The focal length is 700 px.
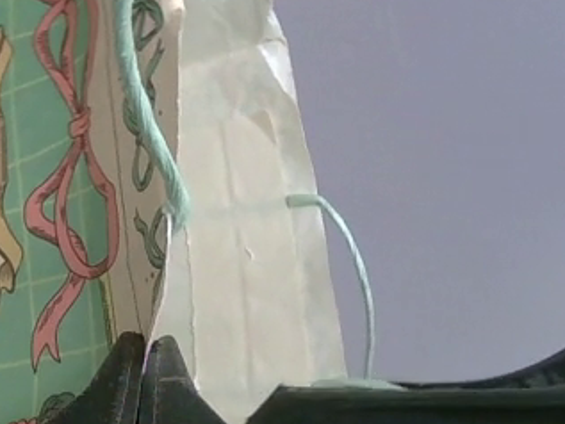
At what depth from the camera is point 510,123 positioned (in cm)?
59.7

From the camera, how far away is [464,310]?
23.52 inches

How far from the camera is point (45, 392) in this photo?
15.4cm

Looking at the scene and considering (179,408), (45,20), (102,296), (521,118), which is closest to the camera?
(179,408)

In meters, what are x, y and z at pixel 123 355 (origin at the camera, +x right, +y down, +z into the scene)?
(-0.029, 0.027, 0.126)

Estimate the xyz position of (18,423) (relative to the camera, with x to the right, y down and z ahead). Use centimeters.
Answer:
(-6.1, 4.9, 15.2)

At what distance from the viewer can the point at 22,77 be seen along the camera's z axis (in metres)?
0.184

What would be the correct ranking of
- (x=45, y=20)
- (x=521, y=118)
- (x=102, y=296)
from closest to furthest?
(x=102, y=296) < (x=45, y=20) < (x=521, y=118)

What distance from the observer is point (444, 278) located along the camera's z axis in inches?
23.87

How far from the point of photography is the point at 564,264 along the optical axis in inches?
22.49

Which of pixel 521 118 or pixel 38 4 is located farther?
pixel 521 118

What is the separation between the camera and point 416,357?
60.9 cm

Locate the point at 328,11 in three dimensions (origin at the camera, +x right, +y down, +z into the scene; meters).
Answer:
(0.040, -0.183, 0.670)

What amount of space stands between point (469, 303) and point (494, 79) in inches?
7.23

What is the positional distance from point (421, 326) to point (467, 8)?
0.268 m

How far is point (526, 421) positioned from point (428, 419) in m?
0.021

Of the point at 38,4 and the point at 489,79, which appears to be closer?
the point at 38,4

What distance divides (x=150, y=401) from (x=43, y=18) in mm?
125

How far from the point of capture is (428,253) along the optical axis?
24.11 inches

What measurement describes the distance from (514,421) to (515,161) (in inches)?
17.94

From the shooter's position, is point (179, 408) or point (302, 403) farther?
point (302, 403)

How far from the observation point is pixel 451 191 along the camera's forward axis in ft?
2.002

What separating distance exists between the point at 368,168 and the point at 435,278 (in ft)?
0.372
